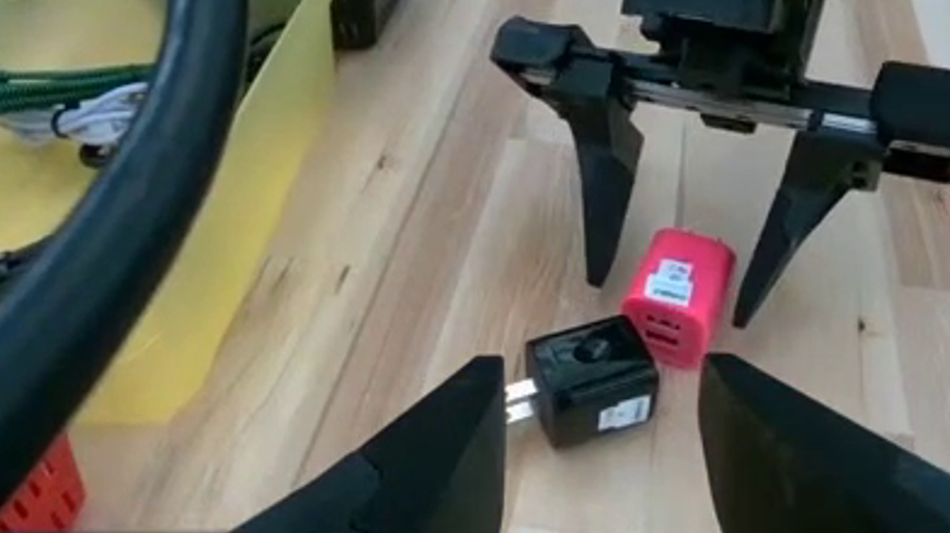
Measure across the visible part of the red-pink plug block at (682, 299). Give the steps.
Physical size ≈ 3.3 cm
Endpoints: (635, 281), (721, 314)
Size in pixels = √((721 - 635)² + (314 - 281)²) = 92 px
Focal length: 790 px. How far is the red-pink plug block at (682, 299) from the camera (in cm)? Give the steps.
Depth = focal length · physical size / size in pixels = 790 · 3.3 / 92 = 28.3 cm
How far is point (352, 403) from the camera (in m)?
0.293
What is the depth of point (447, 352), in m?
0.309
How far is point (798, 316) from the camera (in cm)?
31.9
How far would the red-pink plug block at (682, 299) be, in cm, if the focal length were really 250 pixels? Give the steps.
Depth = focal length · physical size / size in pixels = 250 · 3.3 / 92 = 9.0 cm
